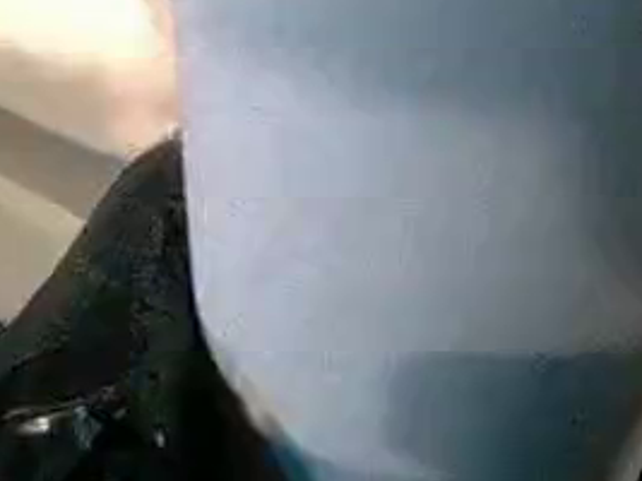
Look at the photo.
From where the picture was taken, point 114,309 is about 7.1cm away.
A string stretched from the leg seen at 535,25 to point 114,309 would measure 3.9cm.
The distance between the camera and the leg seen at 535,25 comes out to 4.6cm.
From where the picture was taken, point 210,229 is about 6.6cm away.
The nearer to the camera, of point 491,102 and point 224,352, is point 491,102.
